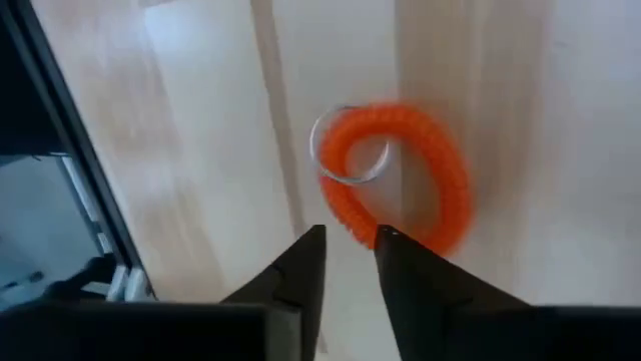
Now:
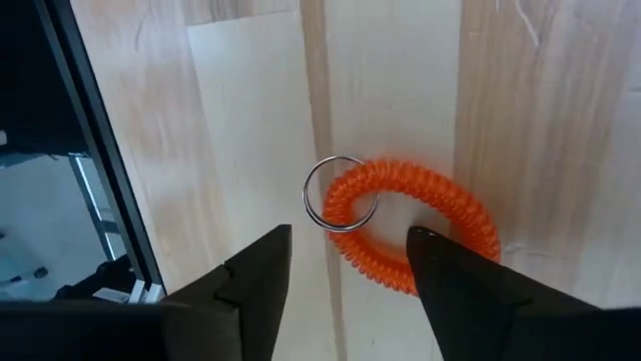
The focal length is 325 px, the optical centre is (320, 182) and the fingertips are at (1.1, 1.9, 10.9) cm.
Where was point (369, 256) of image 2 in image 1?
[360, 216]
